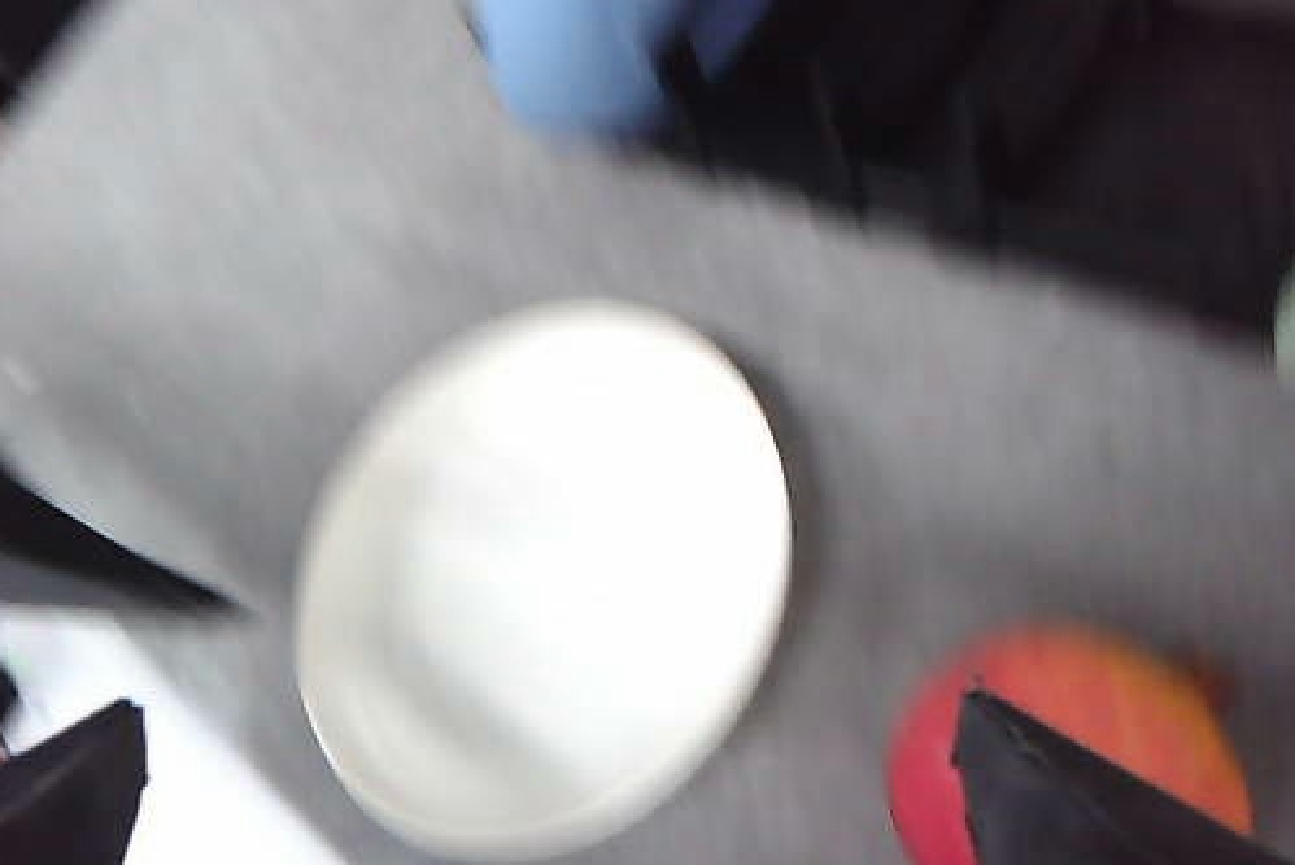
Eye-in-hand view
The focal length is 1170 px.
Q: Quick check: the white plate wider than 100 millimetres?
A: Yep.
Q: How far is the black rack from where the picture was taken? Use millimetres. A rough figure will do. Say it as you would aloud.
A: Four hundred two millimetres.
